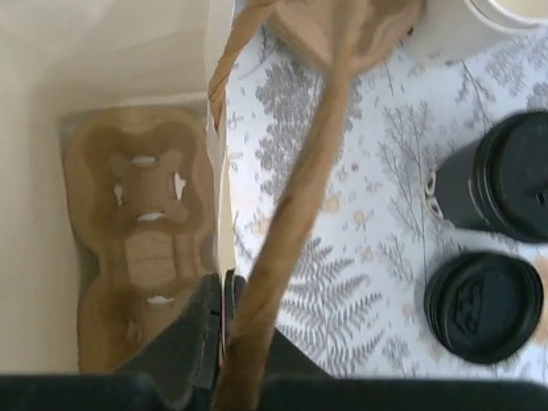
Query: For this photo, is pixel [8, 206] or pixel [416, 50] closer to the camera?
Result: Pixel [8, 206].
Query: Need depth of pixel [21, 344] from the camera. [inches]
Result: 10.2 in.
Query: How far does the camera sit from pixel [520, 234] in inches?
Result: 13.6 in.
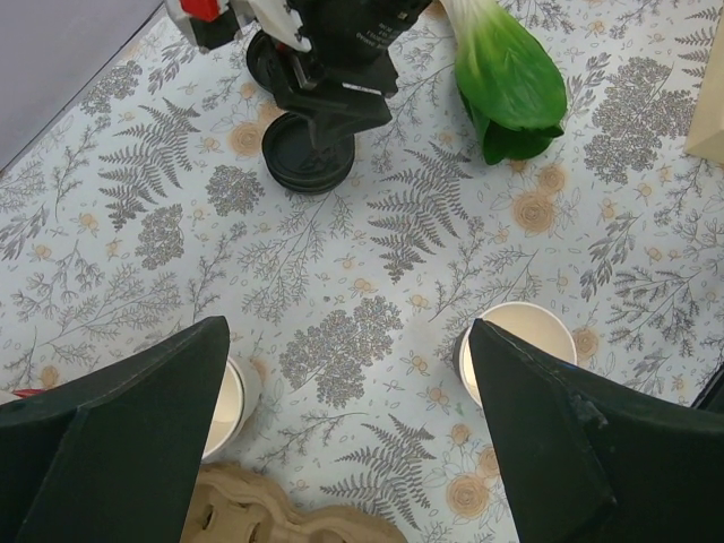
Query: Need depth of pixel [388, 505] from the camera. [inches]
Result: 16.6 in.
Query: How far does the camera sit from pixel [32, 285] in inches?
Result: 18.3 in.
